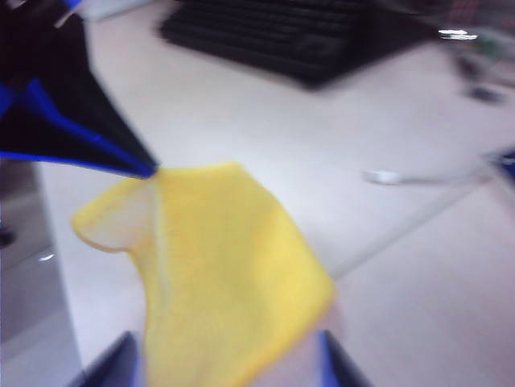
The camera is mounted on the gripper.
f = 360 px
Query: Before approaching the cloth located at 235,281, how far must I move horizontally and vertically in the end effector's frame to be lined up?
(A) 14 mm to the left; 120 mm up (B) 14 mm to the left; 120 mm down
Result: (B) 14 mm to the left; 120 mm down
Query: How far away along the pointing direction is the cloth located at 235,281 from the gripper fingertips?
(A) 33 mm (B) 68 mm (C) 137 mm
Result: (C) 137 mm
